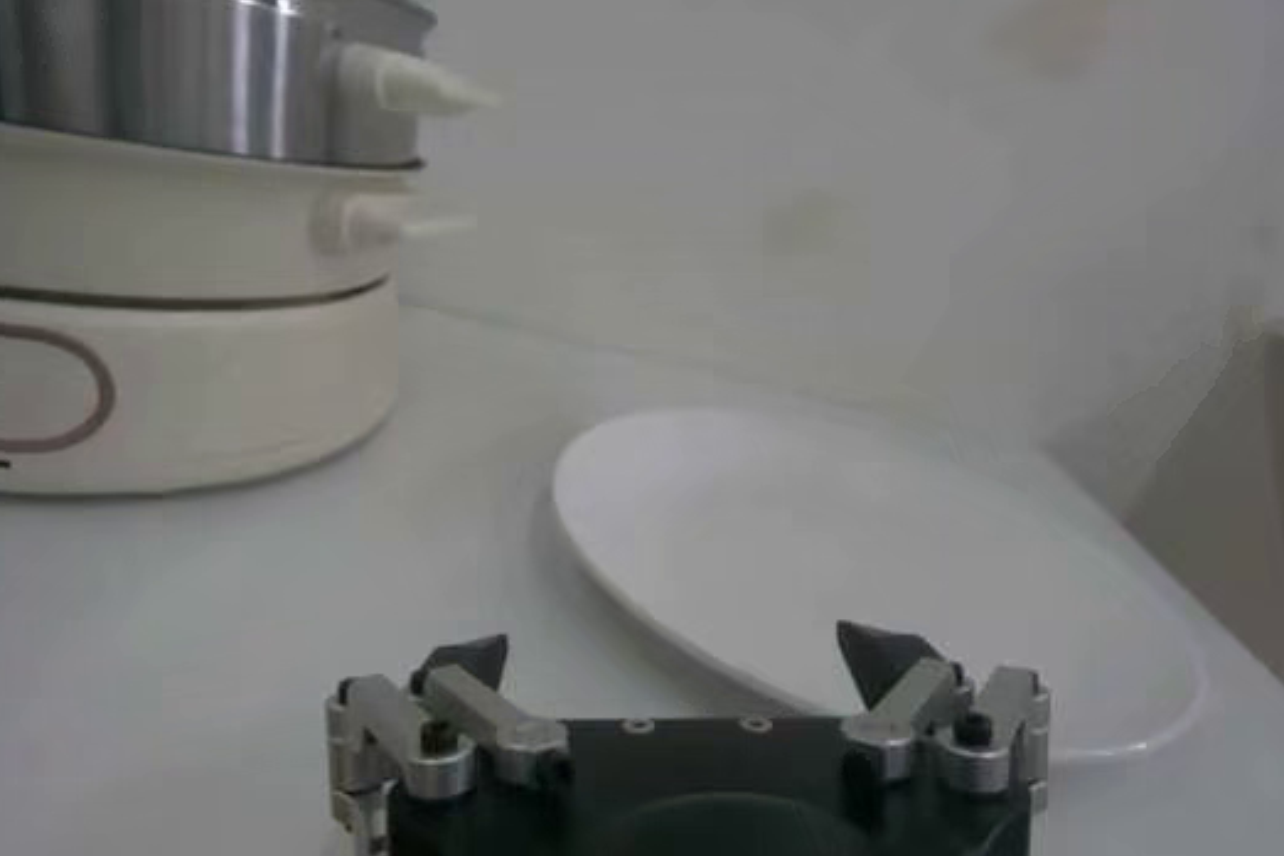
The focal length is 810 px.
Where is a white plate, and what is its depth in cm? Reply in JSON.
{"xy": [763, 525], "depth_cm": 44.3}
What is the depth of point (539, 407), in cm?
55.8
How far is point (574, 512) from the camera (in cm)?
36.9
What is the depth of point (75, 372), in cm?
30.9
